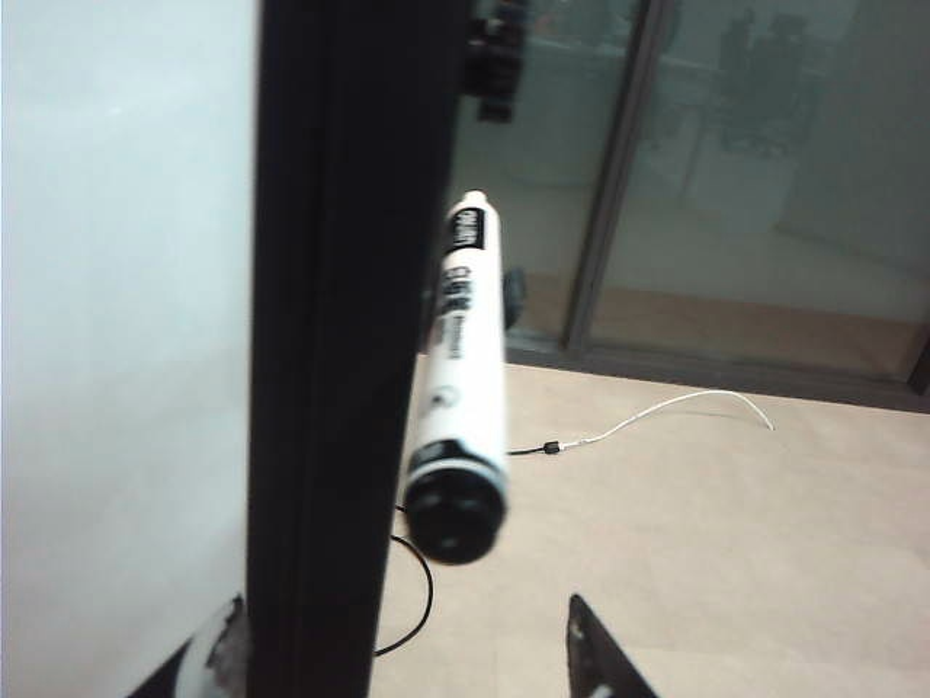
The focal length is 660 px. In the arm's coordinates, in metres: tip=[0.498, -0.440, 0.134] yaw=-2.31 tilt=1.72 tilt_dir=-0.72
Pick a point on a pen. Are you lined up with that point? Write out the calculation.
Pen: pixel (465, 393)
Spot straight below the gripper: (411, 604)
Error right in the image ≈ 0.004 m
Error up in the image ≈ 0.017 m
Image right, in the arm's axes = (cos(yaw), sin(yaw)) = (cos(-2.31), sin(-2.31)) = (-0.674, -0.739)
Image up, in the arm's axes = (-sin(yaw), cos(yaw)) = (0.739, -0.674)
Move = error right × image right + error up × image up = 0.004 × (-0.674, -0.739) + 0.017 × (0.739, -0.674) = (0.010, -0.014) m
Target = tip + move = (0.498, -0.440) + (0.010, -0.014) = (0.508, -0.454) m
Distance to move = √(0.010² + (-0.014)²) = 0.017 m
Lined up (within 0.02 m)? 0.017 < 0.02, so yes
